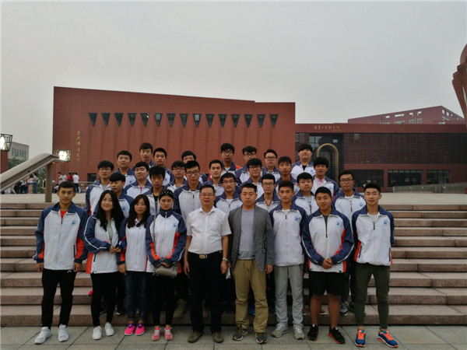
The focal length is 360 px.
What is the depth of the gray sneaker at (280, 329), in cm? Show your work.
Edge pixels: (272, 331), (287, 331)
Real size parallel to the image plane ≈ 17.2 cm
Apparent size = 287 - 272 = 15 px
Distance from the camera = focal length * real size / apparent size = 360 * 17.2 / 15 = 412.8 cm
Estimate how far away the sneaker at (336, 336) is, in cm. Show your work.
Edge pixels: (331, 328), (342, 344)
Real size parallel to the image plane ≈ 22.6 cm
Apparent size = sqrt((342 - 331)^2 + (344 - 328)^2) = 19 px
Distance from the camera = focal length * real size / apparent size = 360 * 22.6 / 19 = 428.2 cm
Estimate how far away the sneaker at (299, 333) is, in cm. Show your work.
Edge pixels: (299, 327), (299, 340)
Real size parallel to the image plane ≈ 15.1 cm
Apparent size = 340 - 327 = 13 px
Distance from the camera = focal length * real size / apparent size = 360 * 15.1 / 13 = 418.2 cm
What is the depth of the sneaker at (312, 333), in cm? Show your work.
Edge pixels: (312, 324), (312, 341)
Real size parallel to the image plane ≈ 18.3 cm
Apparent size = 341 - 324 = 17 px
Distance from the camera = focal length * real size / apparent size = 360 * 18.3 / 17 = 387.5 cm
